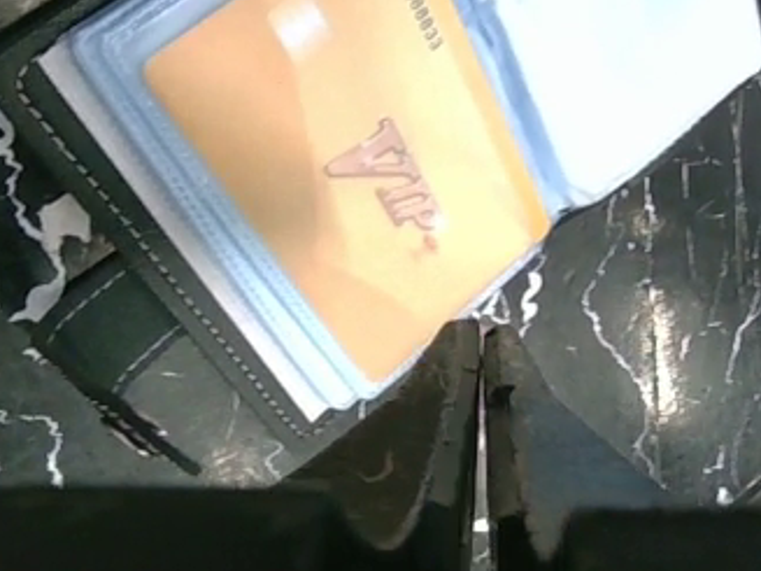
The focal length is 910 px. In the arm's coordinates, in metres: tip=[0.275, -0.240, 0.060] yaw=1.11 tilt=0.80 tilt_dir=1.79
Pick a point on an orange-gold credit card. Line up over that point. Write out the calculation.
Orange-gold credit card: at (333, 99)
Going straight down, the gripper lands at: (356, 260)
Offset right in the picture ≈ -0.004 m
Offset up in the picture ≈ 0.034 m
Picture right, in the arm's axes = (cos(yaw), sin(yaw)) = (cos(1.11), sin(1.11)) = (0.445, 0.896)
Picture up, in the arm's axes = (-sin(yaw), cos(yaw)) = (-0.896, 0.445)
Move = offset right × picture right + offset up × picture up = -0.004 × (0.445, 0.896) + 0.034 × (-0.896, 0.445) = (-0.032, 0.012) m
Goal = tip + move = (0.275, -0.240) + (-0.032, 0.012) = (0.243, -0.228) m
Length of the move = √((-0.032)² + 0.012²) = 0.034 m
Lined up already (within 0.02 m)? 0.034 ≥ 0.02, so no
